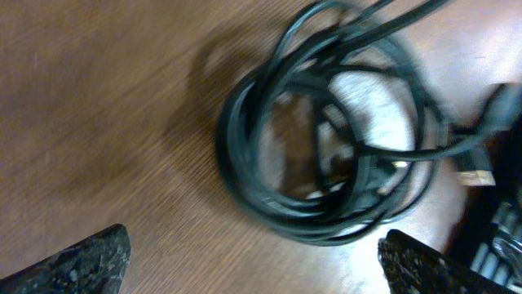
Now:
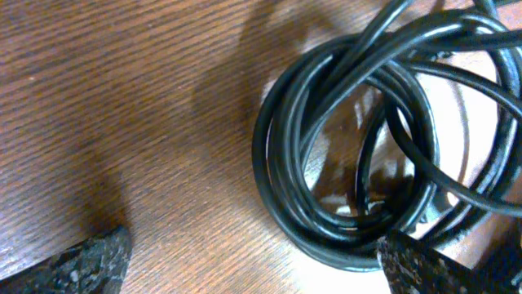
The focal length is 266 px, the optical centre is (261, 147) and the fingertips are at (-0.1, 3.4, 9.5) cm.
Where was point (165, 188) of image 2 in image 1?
[160, 212]
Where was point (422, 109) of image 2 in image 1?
[342, 100]
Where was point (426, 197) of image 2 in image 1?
[369, 166]
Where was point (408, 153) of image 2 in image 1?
[343, 136]
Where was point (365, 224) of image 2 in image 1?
[328, 199]
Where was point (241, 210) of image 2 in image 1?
[224, 216]
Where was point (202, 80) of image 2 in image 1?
[167, 124]
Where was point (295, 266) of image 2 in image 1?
[286, 252]
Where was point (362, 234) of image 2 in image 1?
[328, 208]
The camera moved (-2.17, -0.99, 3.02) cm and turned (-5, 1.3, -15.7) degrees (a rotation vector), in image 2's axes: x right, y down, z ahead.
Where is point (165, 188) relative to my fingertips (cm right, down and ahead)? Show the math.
Match in image 1: (160, 212)
Lens distortion: small
Without the rotation = (160, 212) rotated by (5, -1.3, 15.7) degrees = (144, 158)
Disparity in y = 158 - 188 = -30 px
Pixels from centre = 158 - 147 = 11 px
Depth = (focal length · move down - pixels from centre · move ahead) / disparity = (266 · (-0.99) - 11 · 3.02) / (-30) = (-263.34 - 33.22) / (-30) = -296.56 / (-30) = 9.9 cm
Right of the camera = (x - centre x) · depth / focal length = (165 - 261) · 9.9 / 266 = -3.6 cm
Down from the camera = (y - centre y) · depth / focal length = (188 - 147) · 9.9 / 266 = 1.5 cm
From the fingertips = (right, down, depth) - fingertips = (-3.6, 1.5, 9.9) - (-0.1, 3.4, 9.5) = (-3.5, -1.9, 0.4) cm
Would the fingertips close on that exact spot? maybe
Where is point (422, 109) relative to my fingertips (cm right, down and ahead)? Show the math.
Match in image 1: (342, 100)
Lens distortion: small
Without the rotation = (342, 100) rotated by (5, -1.3, 15.7) degrees = (350, 100)
Disparity in x = 350 - 422 = -72 px
Pixels from centre = 350 - 261 = 89 px
Depth = (focal length · move right - pixels from centre · move ahead) / disparity = (266 · (-2.17) - 89 · 3.02) / (-72) = (-577.22 - 268.78) / (-72) = -846 / (-72) = 11.8 cm
Right of the camera = (x - centre x) · depth / focal length = (422 - 261) · 11.8 / 266 = 7.1 cm
Down from the camera = (y - centre y) · depth / focal length = (109 - 147) · 11.8 / 266 = -1.7 cm
From the fingertips = (right, down, depth) - fingertips = (7.1, -1.7, 11.8) - (-0.1, 3.4, 9.5) = (7.2, -5.1, 2.3) cm
Would the fingertips close on that exact spot? no
